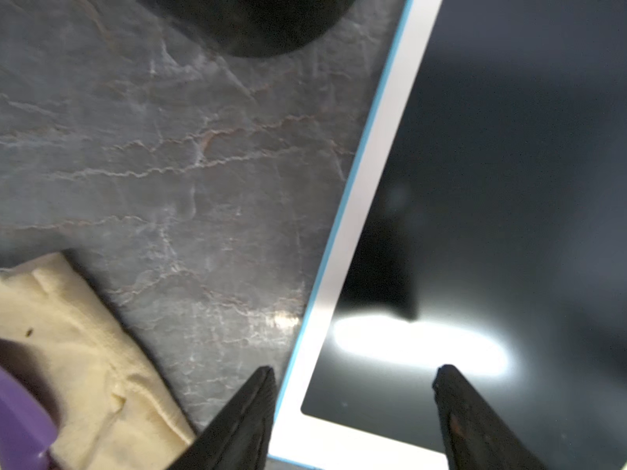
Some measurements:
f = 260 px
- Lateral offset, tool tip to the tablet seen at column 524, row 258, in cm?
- Should be 7.3 cm to the right.
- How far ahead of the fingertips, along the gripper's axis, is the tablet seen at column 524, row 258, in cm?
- 3.0 cm or so.
